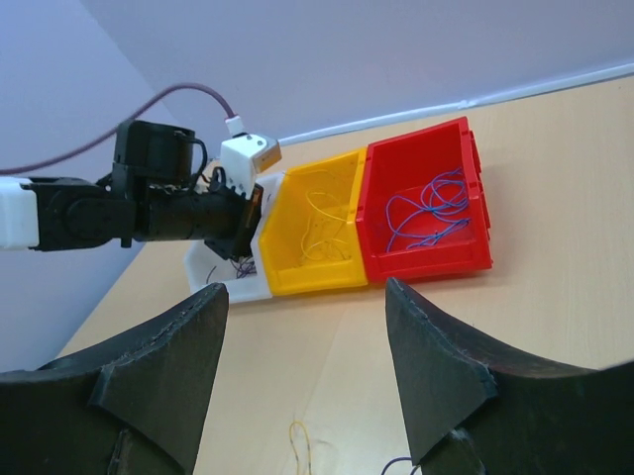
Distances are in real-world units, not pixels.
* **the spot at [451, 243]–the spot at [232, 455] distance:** 284mm
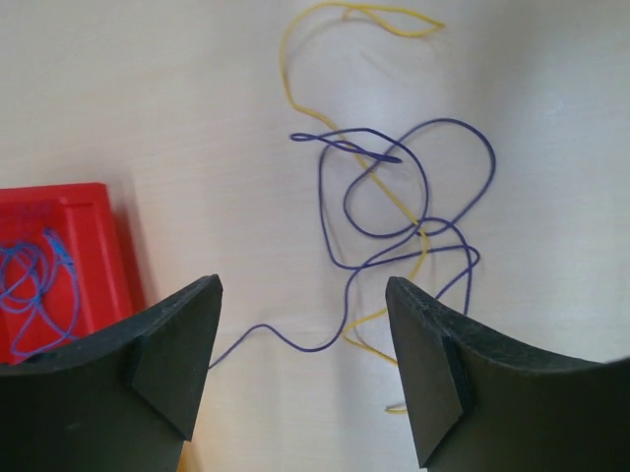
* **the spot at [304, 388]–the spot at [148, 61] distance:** 267mm
